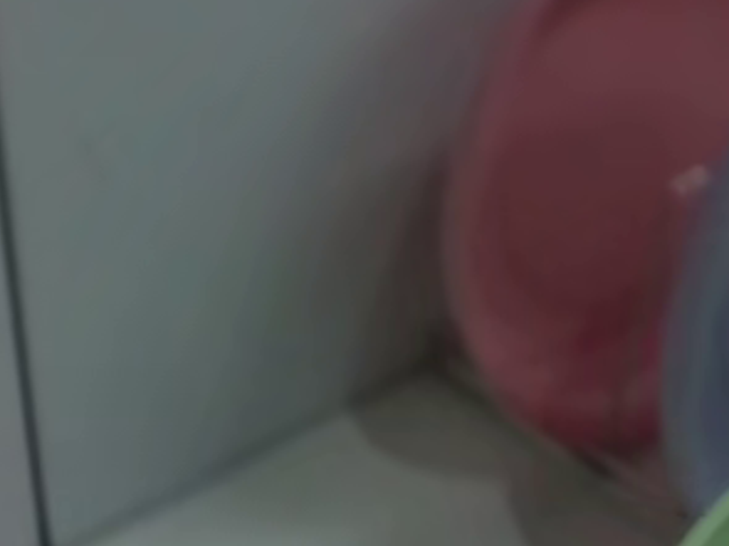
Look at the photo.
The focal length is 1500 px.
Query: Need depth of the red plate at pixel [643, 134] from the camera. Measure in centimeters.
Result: It's 48.3cm away.
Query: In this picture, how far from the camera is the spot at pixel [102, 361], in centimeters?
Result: 42.8cm from the camera.
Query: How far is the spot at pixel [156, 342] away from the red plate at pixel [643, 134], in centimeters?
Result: Around 16.5cm.
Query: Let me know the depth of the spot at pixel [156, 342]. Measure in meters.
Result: The spot at pixel [156, 342] sits about 0.440m away.
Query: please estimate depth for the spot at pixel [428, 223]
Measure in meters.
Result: About 0.503m from the camera.
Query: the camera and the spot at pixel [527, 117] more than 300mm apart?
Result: Yep
